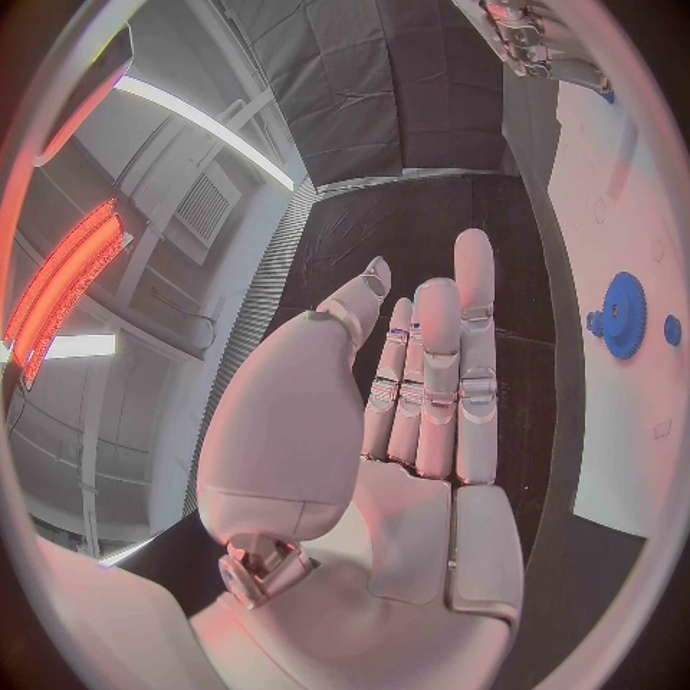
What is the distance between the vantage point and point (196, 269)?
134.2 centimetres

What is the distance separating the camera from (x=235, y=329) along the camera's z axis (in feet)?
3.817

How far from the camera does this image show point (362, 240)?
0.933 metres

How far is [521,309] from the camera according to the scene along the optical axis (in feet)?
1.899

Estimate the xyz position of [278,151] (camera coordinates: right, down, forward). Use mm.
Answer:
(-838, -1875, 1799)

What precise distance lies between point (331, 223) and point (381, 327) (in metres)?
0.656

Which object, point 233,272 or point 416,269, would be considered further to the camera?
point 233,272

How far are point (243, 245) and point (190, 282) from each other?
0.537m

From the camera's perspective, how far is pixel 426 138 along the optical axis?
77.7 cm

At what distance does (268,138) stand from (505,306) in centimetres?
254.6

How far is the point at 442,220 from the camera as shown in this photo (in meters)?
0.793

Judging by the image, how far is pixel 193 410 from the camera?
1.062 m

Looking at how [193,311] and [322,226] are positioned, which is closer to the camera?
[322,226]

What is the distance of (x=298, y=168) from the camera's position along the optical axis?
64.57 inches

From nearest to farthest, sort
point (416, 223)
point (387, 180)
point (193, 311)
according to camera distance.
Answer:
point (416, 223), point (387, 180), point (193, 311)

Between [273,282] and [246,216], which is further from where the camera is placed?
[246,216]

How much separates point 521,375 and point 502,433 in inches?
7.14

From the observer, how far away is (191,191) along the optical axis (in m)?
1.073

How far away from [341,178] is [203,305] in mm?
1339

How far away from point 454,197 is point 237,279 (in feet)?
4.896

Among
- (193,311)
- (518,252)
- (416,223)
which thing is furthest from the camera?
(193,311)

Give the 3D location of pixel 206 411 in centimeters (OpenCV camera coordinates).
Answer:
(-91.7, 33.3, 103.9)

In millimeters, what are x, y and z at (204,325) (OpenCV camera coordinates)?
(-1109, -135, 1267)
